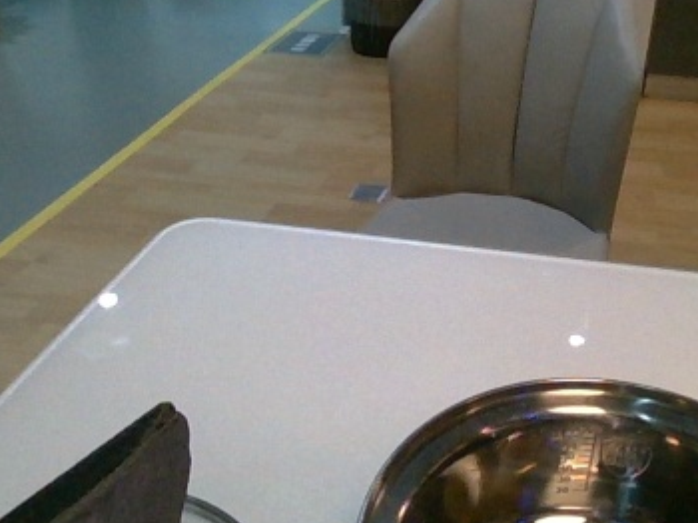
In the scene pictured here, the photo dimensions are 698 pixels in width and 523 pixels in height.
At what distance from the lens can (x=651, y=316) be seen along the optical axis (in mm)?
734

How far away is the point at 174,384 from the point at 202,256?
210mm

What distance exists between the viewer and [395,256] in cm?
84.5

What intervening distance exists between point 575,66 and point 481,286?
795 millimetres

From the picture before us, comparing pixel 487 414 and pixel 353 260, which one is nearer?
pixel 487 414

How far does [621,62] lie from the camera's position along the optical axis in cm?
132.6

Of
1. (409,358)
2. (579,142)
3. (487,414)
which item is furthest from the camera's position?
(579,142)

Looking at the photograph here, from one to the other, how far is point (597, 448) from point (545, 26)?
119.3cm

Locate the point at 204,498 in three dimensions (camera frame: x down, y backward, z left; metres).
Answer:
(0.165, -0.567, 0.099)

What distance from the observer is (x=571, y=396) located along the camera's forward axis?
420 mm

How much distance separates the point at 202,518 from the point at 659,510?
0.953ft

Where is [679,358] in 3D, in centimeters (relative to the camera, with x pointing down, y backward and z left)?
(8.6, -68.0, -29.4)

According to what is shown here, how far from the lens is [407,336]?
2.371 ft

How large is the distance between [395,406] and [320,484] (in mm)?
101

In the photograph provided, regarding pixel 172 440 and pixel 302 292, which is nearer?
pixel 172 440

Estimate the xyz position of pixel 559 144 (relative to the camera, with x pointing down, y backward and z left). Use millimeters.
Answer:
(-223, -1489, -402)

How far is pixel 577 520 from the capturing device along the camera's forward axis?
432mm

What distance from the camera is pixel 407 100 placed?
1.51 metres

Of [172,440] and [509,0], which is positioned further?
[509,0]

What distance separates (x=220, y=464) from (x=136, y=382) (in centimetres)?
12.9

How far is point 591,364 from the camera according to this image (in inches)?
26.67

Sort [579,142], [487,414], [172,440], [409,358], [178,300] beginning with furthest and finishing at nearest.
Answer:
[579,142] → [178,300] → [409,358] → [487,414] → [172,440]

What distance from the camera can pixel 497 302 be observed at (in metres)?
0.76
